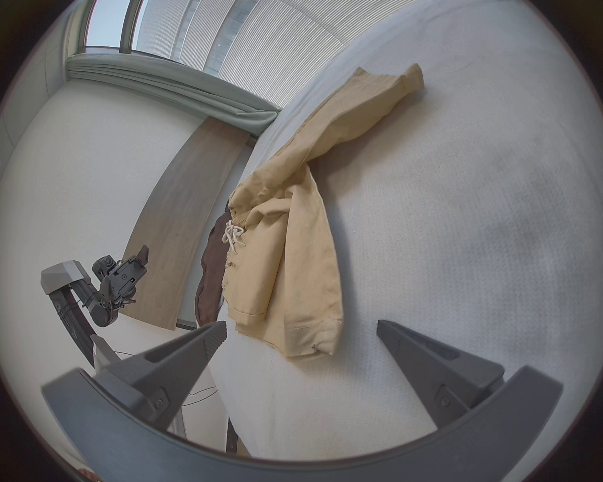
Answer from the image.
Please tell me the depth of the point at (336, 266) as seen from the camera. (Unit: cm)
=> About 11.0 centimetres.
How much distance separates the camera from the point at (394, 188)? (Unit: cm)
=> About 10.6 centimetres.
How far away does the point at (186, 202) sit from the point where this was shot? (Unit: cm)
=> About 85.1 centimetres.
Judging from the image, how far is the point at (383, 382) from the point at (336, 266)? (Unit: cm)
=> About 7.8 centimetres.
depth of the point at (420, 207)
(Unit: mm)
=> About 86 millimetres.
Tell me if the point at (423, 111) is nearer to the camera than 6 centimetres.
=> No.
